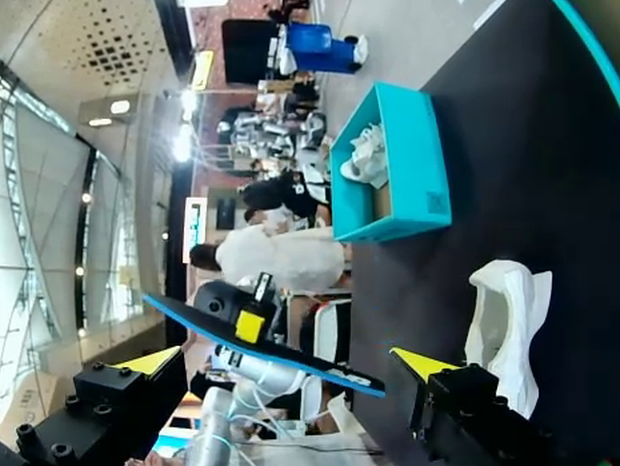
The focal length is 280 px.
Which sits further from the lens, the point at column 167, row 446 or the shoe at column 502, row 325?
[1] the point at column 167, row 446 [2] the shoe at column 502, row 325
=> 1
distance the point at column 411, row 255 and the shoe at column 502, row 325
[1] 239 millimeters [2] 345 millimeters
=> 2
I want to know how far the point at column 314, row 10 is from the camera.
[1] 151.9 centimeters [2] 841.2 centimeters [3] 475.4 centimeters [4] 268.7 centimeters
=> 3
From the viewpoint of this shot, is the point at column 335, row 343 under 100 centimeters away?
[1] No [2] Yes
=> 1
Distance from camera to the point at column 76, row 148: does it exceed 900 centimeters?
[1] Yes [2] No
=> 2
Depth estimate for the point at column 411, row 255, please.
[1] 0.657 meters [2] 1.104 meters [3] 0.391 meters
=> 1
